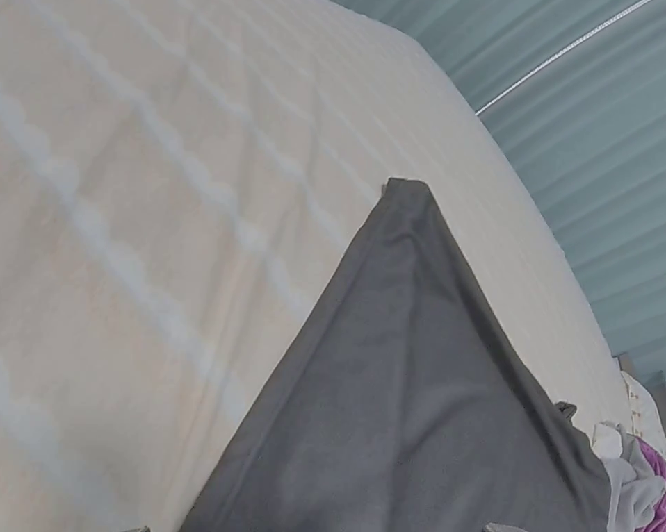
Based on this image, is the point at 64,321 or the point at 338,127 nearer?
the point at 64,321

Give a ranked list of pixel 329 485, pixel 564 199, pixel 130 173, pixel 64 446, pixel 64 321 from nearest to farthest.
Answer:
1. pixel 64 446
2. pixel 64 321
3. pixel 329 485
4. pixel 130 173
5. pixel 564 199

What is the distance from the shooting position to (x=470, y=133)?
2.902ft

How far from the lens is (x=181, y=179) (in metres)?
0.203

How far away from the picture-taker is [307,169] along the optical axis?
0.294 meters

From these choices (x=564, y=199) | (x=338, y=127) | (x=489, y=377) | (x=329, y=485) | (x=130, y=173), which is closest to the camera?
(x=329, y=485)

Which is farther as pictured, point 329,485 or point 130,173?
point 130,173

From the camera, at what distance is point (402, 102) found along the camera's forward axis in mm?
601

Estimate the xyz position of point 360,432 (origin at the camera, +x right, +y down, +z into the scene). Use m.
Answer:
(0.016, 0.092, 0.187)

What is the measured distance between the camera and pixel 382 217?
0.311 meters

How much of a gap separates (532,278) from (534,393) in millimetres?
334

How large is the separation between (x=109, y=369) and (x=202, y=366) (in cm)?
4.2

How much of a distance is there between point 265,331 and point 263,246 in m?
0.056

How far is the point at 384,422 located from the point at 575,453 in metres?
0.407

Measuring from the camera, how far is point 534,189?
4.788ft

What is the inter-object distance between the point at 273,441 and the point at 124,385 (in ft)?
0.240

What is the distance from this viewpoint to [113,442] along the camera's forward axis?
0.113m

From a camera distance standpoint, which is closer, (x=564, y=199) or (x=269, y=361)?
(x=269, y=361)

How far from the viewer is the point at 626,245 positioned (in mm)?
1336

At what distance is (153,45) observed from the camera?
0.840ft

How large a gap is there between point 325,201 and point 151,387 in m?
0.196

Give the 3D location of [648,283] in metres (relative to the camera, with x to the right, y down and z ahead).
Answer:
(1.407, -0.008, 1.332)

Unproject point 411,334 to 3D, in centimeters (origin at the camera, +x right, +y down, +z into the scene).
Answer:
(5.9, 4.9, 26.2)
